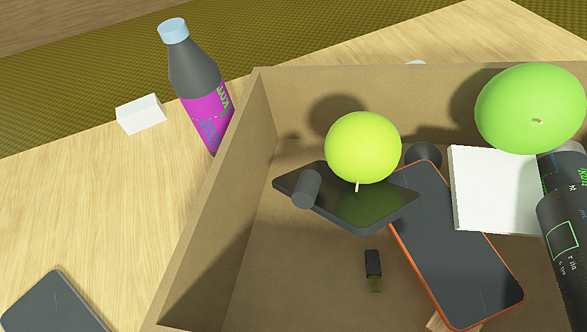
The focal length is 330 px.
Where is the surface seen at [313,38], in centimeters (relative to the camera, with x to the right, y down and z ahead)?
(11.5, -71.9, 183.8)

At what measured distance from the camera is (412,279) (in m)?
0.33

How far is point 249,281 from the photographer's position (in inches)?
13.88

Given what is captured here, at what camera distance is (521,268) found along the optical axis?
31.7 centimetres

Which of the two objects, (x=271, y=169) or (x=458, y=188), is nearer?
(x=458, y=188)

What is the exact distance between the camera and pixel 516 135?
0.28m

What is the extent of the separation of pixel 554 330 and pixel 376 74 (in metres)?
0.29

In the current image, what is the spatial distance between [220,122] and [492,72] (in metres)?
0.31

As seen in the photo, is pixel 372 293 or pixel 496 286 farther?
pixel 372 293

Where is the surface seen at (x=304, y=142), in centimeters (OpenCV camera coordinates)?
(1.6, -3.4, 46.5)

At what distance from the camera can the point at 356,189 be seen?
0.940 feet

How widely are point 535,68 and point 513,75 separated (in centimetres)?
1.6

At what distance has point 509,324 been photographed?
0.29 m

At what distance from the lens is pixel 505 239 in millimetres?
336

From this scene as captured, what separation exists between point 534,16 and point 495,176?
1.431 feet

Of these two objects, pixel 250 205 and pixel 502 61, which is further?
pixel 502 61

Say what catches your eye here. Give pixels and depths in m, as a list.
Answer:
- phone [352, 204]: 0.278 m
- bottle [197, 84]: 0.372 m
- cap [306, 189]: 0.286 m
- block [140, 114]: 0.526 m

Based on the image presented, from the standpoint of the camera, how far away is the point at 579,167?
32.0 cm
